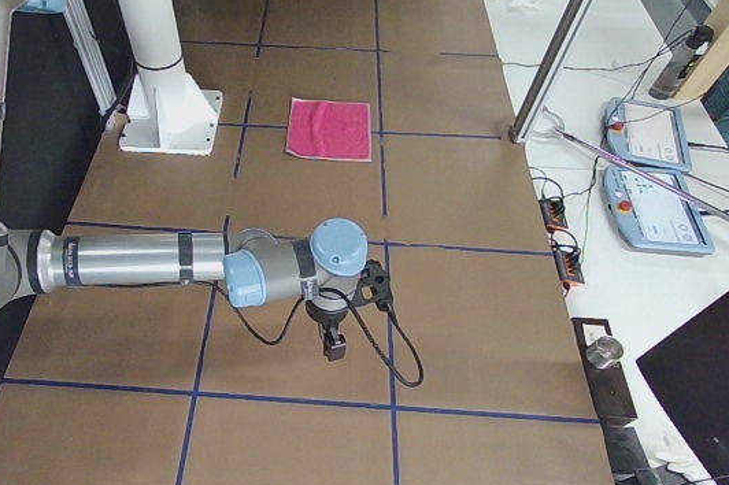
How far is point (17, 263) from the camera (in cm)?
68.5
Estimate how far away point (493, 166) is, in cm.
138.7
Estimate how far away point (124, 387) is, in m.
1.029
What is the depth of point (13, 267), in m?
0.668
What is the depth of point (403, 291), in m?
1.159
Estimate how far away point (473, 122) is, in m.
1.496
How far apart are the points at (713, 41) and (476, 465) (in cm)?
153.3
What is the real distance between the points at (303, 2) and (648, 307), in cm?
148.5
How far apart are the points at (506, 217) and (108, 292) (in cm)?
98.8
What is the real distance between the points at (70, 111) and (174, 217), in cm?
47.8
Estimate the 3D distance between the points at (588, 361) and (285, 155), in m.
0.882
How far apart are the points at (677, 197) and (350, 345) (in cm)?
107.1
